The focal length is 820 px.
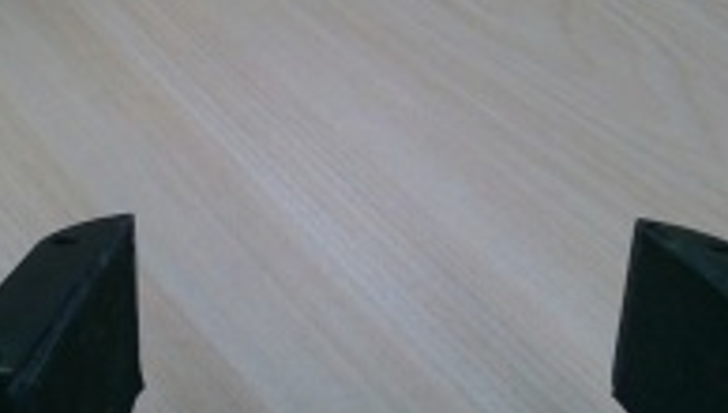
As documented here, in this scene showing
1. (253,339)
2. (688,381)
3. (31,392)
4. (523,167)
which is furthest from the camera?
(523,167)

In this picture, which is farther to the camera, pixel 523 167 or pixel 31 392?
pixel 523 167

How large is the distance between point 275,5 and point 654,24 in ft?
0.352

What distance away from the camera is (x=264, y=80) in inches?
8.15

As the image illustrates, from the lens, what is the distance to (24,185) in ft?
0.583

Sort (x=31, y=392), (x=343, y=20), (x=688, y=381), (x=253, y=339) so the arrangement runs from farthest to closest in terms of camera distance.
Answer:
(x=343, y=20) → (x=253, y=339) → (x=688, y=381) → (x=31, y=392)

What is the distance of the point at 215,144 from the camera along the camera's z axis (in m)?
0.191

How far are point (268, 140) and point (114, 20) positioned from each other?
2.36 inches

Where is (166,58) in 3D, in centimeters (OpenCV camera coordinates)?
(-5.1, -3.8, 20.8)

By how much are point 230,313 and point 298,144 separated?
4.9cm

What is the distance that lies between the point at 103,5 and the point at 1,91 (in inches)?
1.58

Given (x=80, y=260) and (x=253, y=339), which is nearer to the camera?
(x=80, y=260)

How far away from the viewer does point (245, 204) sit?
18.1cm

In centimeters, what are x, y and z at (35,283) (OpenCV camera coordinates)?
(-3.3, 0.8, 8.0)

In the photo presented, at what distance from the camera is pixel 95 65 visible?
20.4cm

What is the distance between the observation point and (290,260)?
173 millimetres

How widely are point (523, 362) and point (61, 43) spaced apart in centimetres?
13.9

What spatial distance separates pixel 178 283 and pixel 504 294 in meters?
0.068

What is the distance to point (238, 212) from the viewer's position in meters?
0.180

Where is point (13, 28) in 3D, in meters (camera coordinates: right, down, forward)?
(-0.093, -0.047, 0.209)

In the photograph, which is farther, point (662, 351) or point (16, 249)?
point (16, 249)

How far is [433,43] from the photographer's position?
0.223 metres

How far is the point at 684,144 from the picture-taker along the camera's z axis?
0.208 meters
